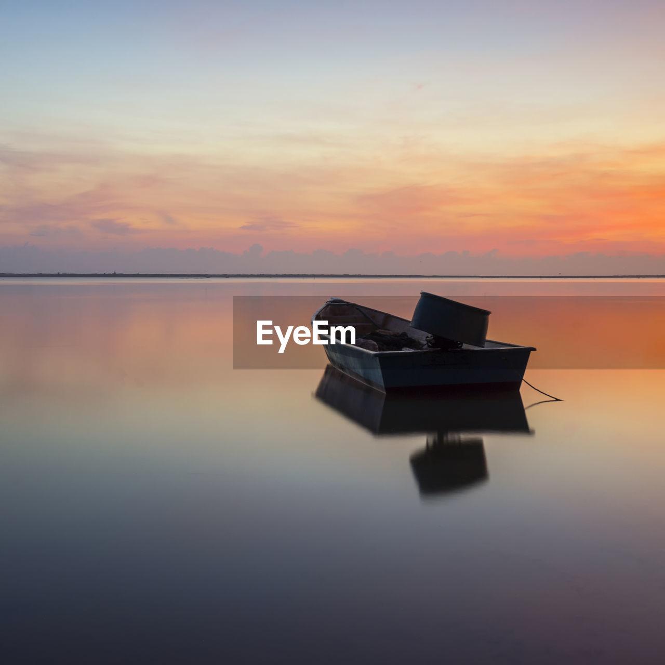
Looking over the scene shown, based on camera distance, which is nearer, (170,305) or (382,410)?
(382,410)

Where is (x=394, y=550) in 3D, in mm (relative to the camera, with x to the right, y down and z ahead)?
(464, 1631, 4711)

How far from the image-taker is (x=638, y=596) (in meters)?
4.02

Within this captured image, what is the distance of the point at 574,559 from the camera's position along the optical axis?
4.57m

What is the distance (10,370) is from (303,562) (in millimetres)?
11154

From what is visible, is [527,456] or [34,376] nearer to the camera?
[527,456]

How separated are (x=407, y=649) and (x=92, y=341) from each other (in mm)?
17650

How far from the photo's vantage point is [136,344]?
18469 mm

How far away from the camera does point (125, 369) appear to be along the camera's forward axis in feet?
45.5

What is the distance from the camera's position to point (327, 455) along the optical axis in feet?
24.5

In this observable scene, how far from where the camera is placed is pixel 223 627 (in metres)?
3.62

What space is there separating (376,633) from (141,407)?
7.21 m

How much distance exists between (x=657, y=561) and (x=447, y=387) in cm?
628

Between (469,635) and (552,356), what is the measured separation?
14.2m

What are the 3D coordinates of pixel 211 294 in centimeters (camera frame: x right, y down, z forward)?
(-1101, -348, 5750)

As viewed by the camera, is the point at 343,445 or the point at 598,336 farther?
the point at 598,336

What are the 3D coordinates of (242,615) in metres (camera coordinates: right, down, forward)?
(-0.53, 1.68, 3.74)

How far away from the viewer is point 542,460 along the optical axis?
24.0ft

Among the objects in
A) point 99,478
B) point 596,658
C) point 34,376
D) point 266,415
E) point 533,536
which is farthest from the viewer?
point 34,376

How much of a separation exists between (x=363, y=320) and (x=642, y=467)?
9.91m

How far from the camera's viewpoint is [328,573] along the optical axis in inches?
170

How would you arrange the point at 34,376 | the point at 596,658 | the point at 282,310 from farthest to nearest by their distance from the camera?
the point at 282,310 → the point at 34,376 → the point at 596,658

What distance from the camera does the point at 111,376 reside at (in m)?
12.9
